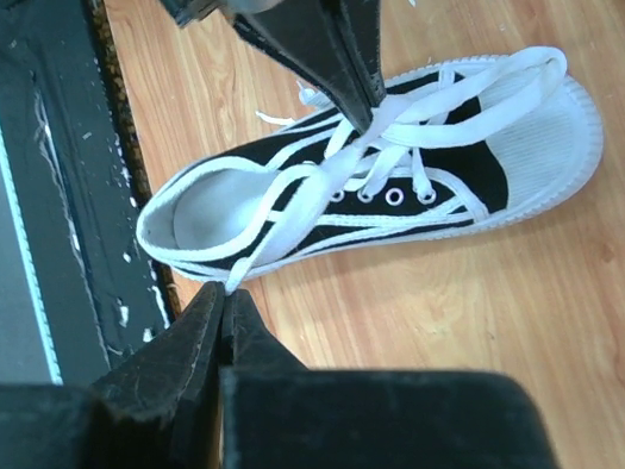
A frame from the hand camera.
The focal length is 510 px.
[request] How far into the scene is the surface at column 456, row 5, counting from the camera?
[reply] approx. 304 mm
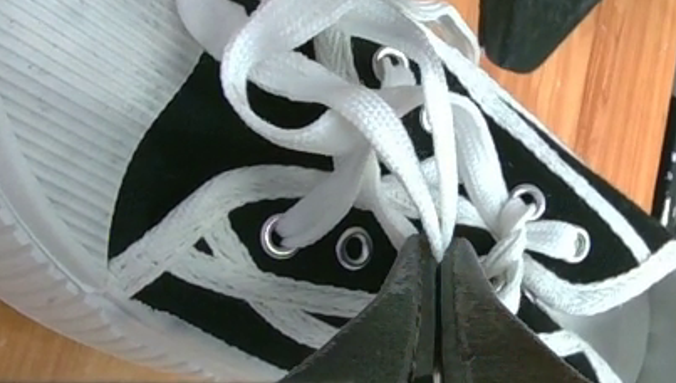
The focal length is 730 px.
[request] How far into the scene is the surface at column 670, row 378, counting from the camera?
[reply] approx. 231 mm
